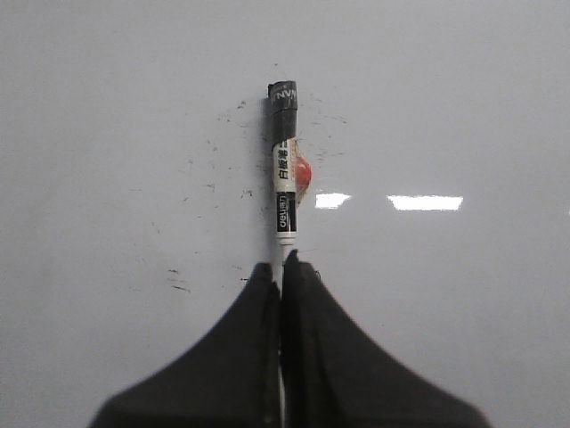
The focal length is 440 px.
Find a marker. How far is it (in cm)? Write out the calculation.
Pixel: (281, 91)
Endpoints: (281, 81), (291, 248)
Apparent span = sqrt((291 - 281)^2 + (248 - 81)^2) = 167 px
Physical span ≈ 12.0 cm
Depth = focal length * physical span / apparent span = 440 * 12.0 / 167 = 31.6 cm
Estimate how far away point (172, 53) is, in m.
0.343
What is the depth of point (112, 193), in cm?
33.4
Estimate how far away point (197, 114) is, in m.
0.338
